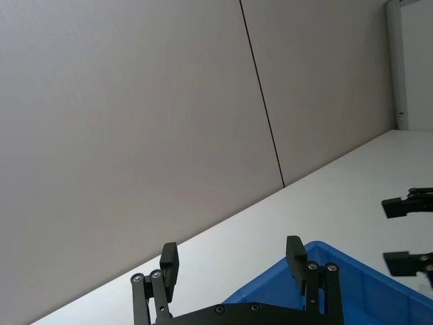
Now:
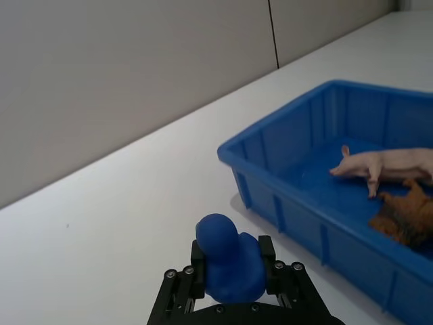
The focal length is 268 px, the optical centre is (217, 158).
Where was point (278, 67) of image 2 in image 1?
[284, 186]
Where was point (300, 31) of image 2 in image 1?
[304, 153]
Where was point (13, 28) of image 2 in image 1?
[57, 177]
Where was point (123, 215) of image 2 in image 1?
out of view
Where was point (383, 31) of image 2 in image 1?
[383, 152]
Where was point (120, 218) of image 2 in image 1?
out of view
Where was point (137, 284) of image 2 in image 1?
out of view
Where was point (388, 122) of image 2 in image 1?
[366, 295]
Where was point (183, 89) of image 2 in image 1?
[193, 211]
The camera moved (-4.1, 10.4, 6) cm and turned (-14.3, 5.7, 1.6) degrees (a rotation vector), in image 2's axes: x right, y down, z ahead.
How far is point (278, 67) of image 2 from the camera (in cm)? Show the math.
Same point in image 1: (284, 186)
Lens distortion: small
With the camera's turn undone = (284, 186) rotated by (14.3, -5.7, -1.6) degrees = (256, 117)
Shift in y = 117 - 67 = 50 px
Pixels from centre = 117 - 158 = -41 px
Depth = (focal length · move down - pixels from centre · move ahead) / shift = (268 · 10.4 - (-41) · 6) / 50 = (2787.2 - (-246)) / 50 = 3033.2 / 50 = 60.7 cm
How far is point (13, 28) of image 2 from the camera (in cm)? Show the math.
Same point in image 1: (57, 177)
Lens distortion: small
With the camera's turn undone = (57, 177) rotated by (14.3, -5.7, -1.6) degrees = (16, 114)
Shift in y = 114 - 28 = 86 px
Pixels from centre = 114 - 158 = -44 px
Depth = (focal length · move down - pixels from centre · move ahead) / shift = (268 · 10.4 - (-44) · 6) / 86 = (2787.2 - (-264)) / 86 = 3051.2 / 86 = 35.5 cm
